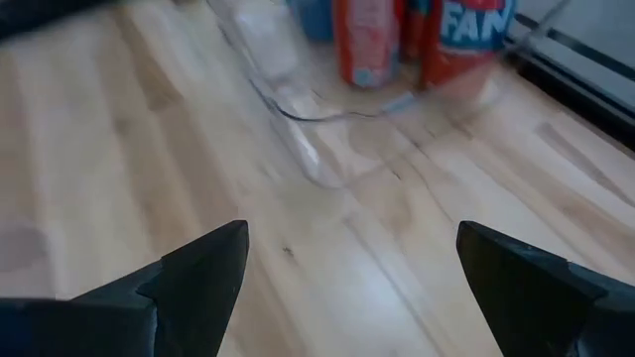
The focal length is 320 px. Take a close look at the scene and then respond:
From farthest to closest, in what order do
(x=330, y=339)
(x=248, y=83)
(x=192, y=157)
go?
(x=248, y=83) → (x=192, y=157) → (x=330, y=339)

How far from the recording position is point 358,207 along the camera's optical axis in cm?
28.1

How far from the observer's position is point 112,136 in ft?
1.171

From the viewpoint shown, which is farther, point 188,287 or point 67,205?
point 67,205

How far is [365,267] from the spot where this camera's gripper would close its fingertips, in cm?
15.4

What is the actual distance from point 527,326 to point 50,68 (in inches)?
23.10

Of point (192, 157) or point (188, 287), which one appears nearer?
point (188, 287)

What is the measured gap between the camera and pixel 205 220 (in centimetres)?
28.9

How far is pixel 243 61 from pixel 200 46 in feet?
0.253

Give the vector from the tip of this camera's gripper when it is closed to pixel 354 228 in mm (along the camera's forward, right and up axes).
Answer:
(162, 17, -22)

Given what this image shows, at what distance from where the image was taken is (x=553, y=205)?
0.862 feet

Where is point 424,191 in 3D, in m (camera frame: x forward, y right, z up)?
(0.282, 0.089, -0.010)

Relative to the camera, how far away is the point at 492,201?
27.0cm

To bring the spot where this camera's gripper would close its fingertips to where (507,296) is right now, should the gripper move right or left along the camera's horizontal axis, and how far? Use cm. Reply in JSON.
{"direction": "right", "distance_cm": 3.6}

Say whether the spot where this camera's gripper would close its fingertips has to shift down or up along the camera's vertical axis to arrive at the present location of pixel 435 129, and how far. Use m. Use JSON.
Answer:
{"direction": "up", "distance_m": 0.069}

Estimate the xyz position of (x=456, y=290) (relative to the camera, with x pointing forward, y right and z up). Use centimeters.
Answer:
(23.7, 10.0, -8.1)

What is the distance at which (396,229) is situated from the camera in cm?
26.7

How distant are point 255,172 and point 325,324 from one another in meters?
0.153

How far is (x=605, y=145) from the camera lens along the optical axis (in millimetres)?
287

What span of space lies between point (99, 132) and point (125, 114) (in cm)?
3.4

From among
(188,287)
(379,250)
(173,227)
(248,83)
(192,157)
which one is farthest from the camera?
(248,83)

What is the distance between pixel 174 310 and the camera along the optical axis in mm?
63

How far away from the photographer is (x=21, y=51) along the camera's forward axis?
46.7 cm

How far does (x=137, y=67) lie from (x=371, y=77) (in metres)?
0.307

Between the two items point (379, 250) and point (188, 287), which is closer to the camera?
point (188, 287)

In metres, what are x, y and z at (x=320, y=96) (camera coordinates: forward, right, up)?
(0.356, -0.002, 0.093)

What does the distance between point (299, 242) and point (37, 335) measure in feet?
0.775
